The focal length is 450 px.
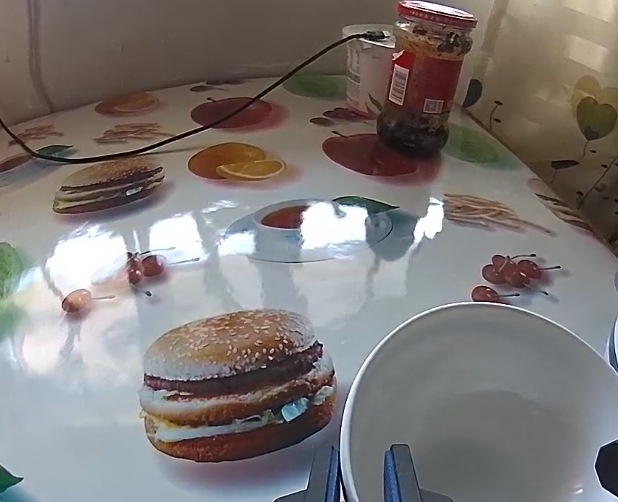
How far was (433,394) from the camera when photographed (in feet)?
0.457

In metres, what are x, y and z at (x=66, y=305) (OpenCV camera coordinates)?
(-0.144, 0.025, 0.234)

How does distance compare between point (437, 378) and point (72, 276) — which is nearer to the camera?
point (437, 378)

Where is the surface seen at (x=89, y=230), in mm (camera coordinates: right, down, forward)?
(-154, -21, 287)

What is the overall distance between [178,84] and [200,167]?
0.742 feet

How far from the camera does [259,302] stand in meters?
0.242

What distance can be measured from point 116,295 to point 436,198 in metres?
0.238

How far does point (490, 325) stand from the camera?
14.5 centimetres

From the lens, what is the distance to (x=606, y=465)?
10.9 cm

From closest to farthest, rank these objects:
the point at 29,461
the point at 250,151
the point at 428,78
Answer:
1. the point at 29,461
2. the point at 428,78
3. the point at 250,151

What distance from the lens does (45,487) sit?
0.501ft

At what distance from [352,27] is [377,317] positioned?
0.340 meters

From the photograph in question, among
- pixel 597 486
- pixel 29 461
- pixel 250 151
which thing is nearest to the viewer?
pixel 597 486

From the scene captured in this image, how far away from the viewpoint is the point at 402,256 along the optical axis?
27.8 cm

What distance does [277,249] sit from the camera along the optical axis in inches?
10.87

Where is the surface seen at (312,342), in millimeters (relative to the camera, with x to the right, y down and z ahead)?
(2, 46, 222)

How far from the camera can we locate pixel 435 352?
141mm

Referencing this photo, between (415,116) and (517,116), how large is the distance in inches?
8.04

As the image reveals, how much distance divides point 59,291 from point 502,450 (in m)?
0.253

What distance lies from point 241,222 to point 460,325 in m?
0.185

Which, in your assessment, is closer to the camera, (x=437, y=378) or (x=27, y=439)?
(x=437, y=378)

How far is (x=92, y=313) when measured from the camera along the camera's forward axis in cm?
23.1

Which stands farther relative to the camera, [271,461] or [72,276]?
[72,276]
